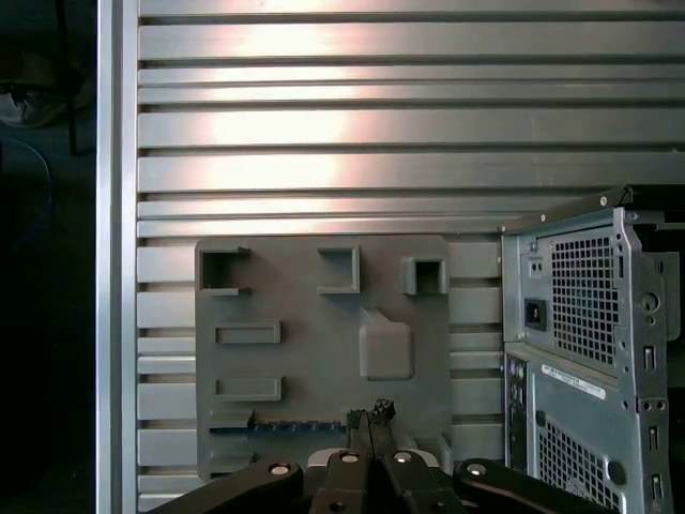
Please give distance of the point at (593,310) from the gray rack at pixel (322,322).
Answer: I get 20.2 cm.
Camera-to-gray rack at pixel (322,322) range?
Answer: 36.3 cm, roughly.
Does the point at (48,145) lie beyond 300 cm of the camera? (yes/no)
Answer: no
please estimate depth for the point at (537,42)
Answer: Depth: 37.6 cm.
